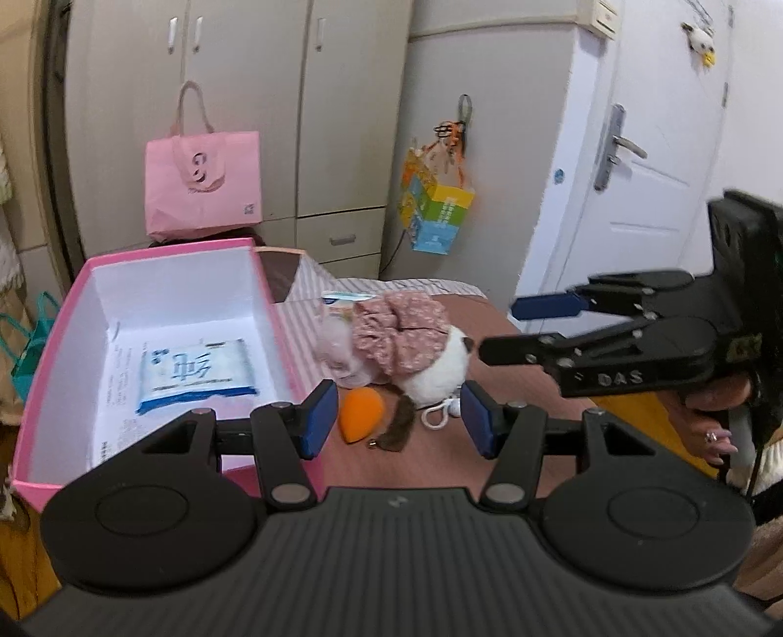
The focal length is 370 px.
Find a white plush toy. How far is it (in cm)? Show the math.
Pixel: (435, 372)
Endpoints: (370, 445), (469, 358)
Apparent size = √((469 - 370)² + (445 - 358)²) = 132 px
Physical size ≈ 12.9 cm
Depth = focal length · physical size / apparent size = 370 · 12.9 / 132 = 36.2 cm
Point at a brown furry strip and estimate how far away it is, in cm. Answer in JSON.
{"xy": [398, 431], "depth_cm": 33.1}
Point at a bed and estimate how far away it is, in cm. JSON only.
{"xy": [494, 313], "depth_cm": 55.0}
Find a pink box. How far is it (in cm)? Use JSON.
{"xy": [263, 298], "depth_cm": 32.0}
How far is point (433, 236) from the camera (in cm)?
94.6
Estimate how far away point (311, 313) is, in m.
0.479
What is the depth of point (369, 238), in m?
1.376
